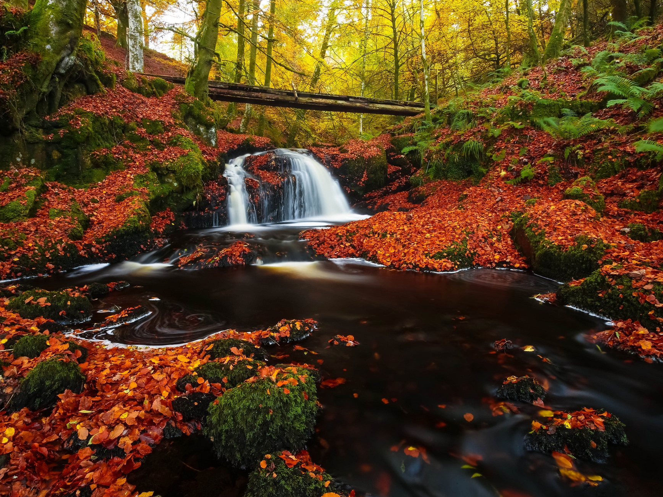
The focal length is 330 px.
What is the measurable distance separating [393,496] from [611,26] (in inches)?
734

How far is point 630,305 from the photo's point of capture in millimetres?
4747

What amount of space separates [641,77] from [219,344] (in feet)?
39.7

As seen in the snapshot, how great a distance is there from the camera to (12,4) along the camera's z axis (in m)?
8.81

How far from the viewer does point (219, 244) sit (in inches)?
364

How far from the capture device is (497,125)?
11510 millimetres

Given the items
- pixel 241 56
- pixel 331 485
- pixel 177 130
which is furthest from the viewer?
pixel 241 56

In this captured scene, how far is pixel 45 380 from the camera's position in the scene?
115 inches

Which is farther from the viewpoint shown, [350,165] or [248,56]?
[248,56]

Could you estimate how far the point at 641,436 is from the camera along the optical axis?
2987 millimetres

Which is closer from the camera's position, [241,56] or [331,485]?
[331,485]

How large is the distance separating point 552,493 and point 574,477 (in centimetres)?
24

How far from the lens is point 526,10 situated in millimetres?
14343

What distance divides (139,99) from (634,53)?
15.6 m

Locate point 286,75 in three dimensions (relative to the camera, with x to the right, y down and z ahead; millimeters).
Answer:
(-3187, -12123, 22926)

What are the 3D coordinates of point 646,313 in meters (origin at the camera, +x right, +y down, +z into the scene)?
(4.10, 0.85, 4.51)

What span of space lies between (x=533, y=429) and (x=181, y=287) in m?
6.29

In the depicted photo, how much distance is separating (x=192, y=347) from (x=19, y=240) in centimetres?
555

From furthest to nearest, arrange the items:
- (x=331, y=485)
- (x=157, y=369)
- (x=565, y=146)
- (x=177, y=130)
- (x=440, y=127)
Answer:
(x=440, y=127) → (x=177, y=130) → (x=565, y=146) → (x=157, y=369) → (x=331, y=485)

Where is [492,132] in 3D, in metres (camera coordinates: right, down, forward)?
(5.38, -3.90, 11.35)

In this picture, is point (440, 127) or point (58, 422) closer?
point (58, 422)

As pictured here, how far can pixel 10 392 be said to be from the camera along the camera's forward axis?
2.82 metres

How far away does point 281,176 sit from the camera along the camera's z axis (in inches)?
561
